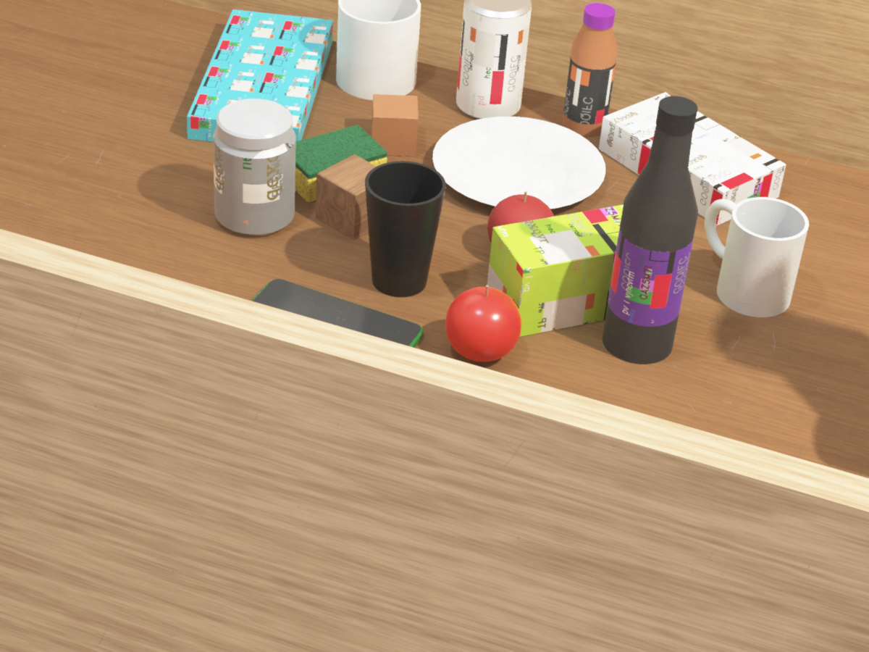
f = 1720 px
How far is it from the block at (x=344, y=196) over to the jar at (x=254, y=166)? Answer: 0.1 metres
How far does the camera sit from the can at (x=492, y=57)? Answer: 1.7 metres
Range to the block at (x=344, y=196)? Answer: 1.5 metres
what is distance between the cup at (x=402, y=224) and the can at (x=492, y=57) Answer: 0.3 metres
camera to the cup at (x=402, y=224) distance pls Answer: 1.4 metres
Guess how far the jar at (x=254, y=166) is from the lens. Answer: 1.5 metres
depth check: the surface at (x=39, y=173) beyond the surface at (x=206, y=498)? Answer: yes
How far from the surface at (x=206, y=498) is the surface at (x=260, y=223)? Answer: 0.7 metres
